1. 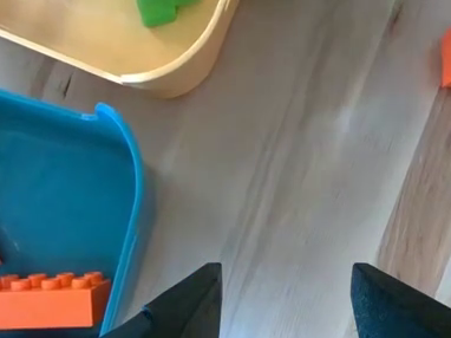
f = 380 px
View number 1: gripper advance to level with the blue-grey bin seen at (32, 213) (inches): 4.6
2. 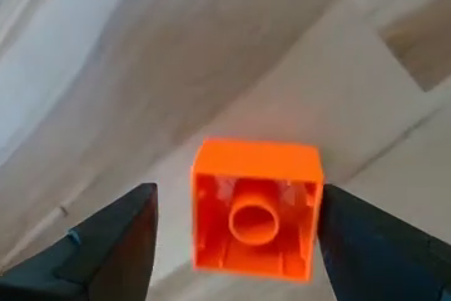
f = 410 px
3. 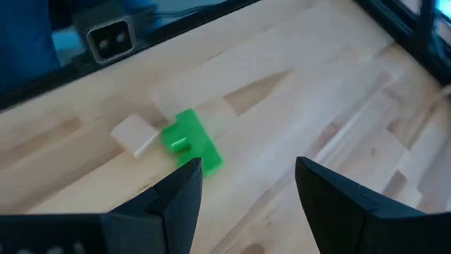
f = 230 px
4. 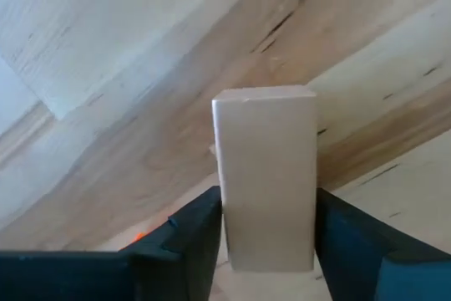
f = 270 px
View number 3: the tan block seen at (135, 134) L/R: left
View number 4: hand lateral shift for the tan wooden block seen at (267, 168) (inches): 0.1 to the left
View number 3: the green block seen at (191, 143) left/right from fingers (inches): 1.8 to the left
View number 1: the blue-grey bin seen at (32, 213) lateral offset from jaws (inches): 5.7 to the left
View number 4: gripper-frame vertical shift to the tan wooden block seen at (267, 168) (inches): 0.8 up
